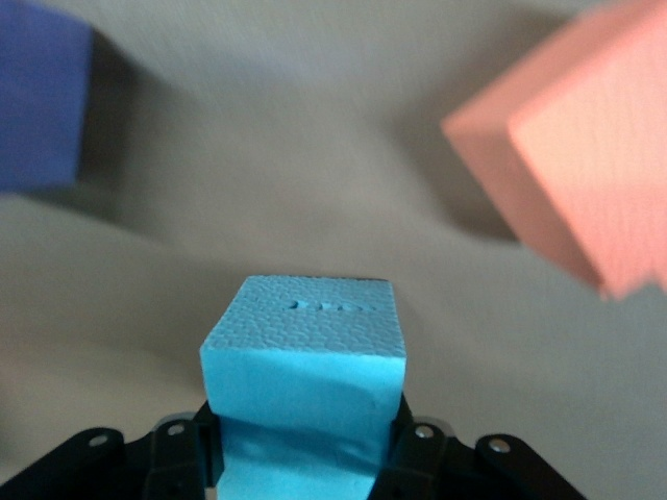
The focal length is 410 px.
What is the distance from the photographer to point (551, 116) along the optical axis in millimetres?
88

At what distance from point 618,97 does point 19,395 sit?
0.256 meters

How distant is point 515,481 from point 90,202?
0.172 meters

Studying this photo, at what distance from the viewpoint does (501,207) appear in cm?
15.2

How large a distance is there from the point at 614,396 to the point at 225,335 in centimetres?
17.3

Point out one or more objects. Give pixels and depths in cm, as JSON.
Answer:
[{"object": "blue cube", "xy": [303, 365], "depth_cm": 11.7}]

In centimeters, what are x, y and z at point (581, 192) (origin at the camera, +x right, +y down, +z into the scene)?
(5.6, -1.4, 9.2)

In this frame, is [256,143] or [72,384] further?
[72,384]

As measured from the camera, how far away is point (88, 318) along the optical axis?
176 millimetres

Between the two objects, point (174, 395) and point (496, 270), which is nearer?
point (496, 270)

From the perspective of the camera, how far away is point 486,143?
113mm

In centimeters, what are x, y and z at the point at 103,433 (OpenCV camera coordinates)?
(-6.4, 4.9, 10.9)

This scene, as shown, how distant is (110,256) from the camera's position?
0.548ft

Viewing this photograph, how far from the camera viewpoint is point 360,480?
0.132m

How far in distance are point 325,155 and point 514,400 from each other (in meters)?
0.137

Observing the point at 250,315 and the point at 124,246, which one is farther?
the point at 124,246

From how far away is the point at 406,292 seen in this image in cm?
16.8

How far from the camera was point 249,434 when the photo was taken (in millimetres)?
127
